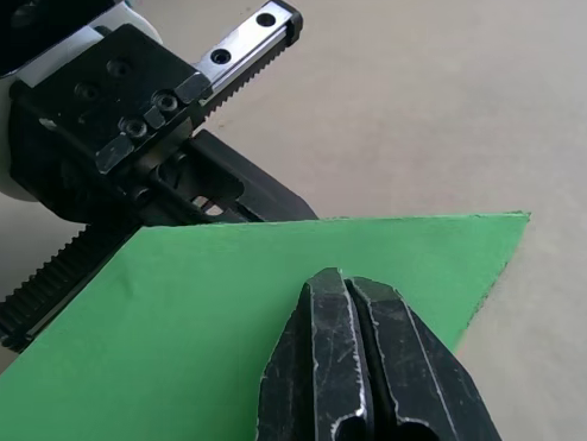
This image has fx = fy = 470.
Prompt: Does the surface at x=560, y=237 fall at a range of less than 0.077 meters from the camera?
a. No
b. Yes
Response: a

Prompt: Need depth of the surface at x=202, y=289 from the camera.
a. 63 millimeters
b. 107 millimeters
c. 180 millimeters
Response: b

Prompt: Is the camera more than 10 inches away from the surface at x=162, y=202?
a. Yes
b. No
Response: b

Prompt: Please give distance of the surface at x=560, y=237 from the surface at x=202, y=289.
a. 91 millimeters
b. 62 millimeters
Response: a

